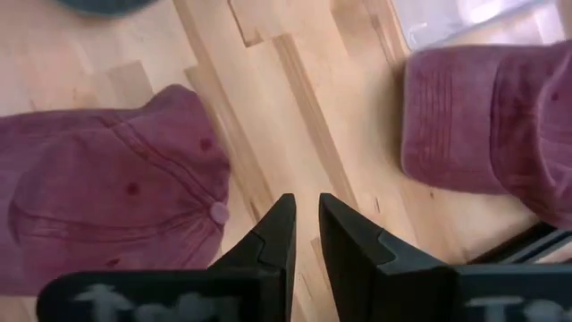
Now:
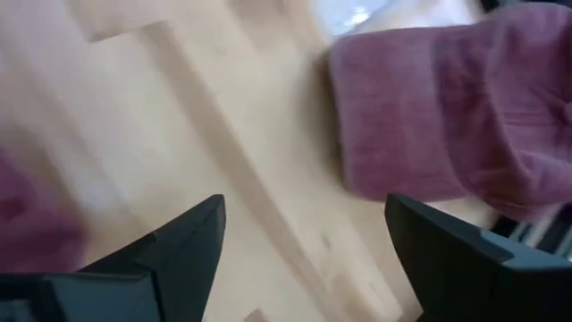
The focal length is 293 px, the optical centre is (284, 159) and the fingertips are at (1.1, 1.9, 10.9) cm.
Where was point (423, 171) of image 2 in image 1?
[466, 168]
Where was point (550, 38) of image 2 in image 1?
out of view
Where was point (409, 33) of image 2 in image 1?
[481, 52]
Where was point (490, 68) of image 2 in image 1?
[543, 94]
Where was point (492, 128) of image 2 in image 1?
[529, 143]
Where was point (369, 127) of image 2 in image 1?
[424, 128]
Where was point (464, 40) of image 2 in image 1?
[525, 67]
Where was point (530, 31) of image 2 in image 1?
out of view
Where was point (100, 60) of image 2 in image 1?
[250, 59]
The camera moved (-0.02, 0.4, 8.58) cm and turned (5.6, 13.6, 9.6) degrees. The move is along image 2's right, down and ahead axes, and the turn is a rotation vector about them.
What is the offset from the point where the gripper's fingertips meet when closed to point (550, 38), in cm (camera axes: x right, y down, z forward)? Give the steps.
In image 1: out of view, so can't triangulate
Depth ≈ 22.0 cm
Right of the camera ≈ 20.1 cm
Down from the camera ≈ -9.2 cm
Offset = (right, down, depth) − fingertips = (20.1, -9.2, 22.0) − (1.1, 1.9, 10.9) = (19.0, -11.1, 11.1) cm
Between the fingers? no
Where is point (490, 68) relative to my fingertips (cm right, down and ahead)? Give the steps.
In image 1: (543, 94)
Lens distortion: small
With the camera's turn undone = (543, 94) rotated by (-5.6, -13.6, -9.6) degrees = (426, 101)
Shift in x = 426 − 490 = -64 px
Pixels from centre = 426 − 284 = 142 px
Depth = (focal length × move right − pixels from centre × move ahead) / shift = (293 × (-0.02) − 142 × 8.58) / (-64) = (-5.86 − 1218.36) / (-64) = -1224.22 / (-64) = 19.1 cm
Right of the camera ≈ 13.5 cm
Down from the camera ≈ -6.1 cm
Offset = (right, down, depth) − fingertips = (13.5, -6.1, 19.1) − (1.1, 1.9, 10.9) = (12.4, -8.0, 8.2) cm
Between the fingers? no
